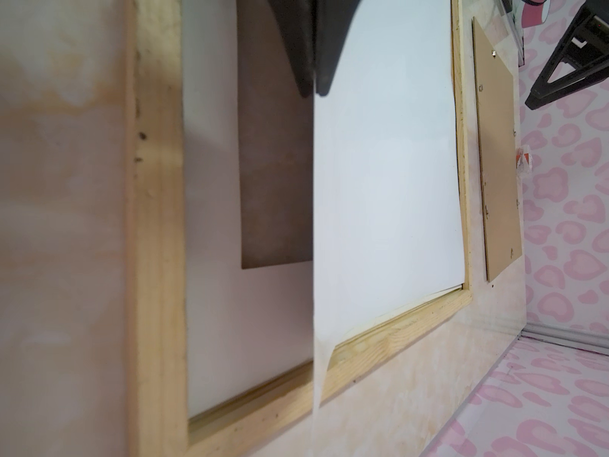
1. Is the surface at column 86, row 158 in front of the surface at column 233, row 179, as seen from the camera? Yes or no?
yes
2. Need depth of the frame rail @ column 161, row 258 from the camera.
3.5 inches
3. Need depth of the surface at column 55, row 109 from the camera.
3.4 inches
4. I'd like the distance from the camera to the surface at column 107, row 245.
3.7 inches
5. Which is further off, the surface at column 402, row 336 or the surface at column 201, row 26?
the surface at column 402, row 336
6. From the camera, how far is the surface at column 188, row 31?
4.5 inches
